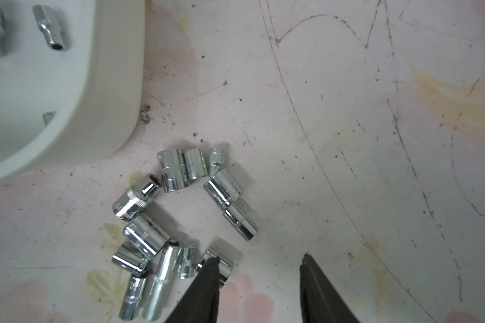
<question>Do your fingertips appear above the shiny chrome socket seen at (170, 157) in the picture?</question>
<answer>No.</answer>
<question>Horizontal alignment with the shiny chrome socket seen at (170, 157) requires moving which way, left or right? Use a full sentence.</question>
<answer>Horizontally, the shiny chrome socket seen at (170, 157) is offset from the gripper to the left.</answer>
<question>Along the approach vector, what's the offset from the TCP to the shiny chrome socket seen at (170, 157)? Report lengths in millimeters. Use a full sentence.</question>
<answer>Looking down the gripper's axis, the fingertips are behind the shiny chrome socket seen at (170, 157) by 51 millimeters.</answer>
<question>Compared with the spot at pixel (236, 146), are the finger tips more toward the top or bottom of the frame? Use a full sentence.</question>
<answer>The finger tips are nearer the bottom of the frame than the spot at pixel (236, 146).</answer>
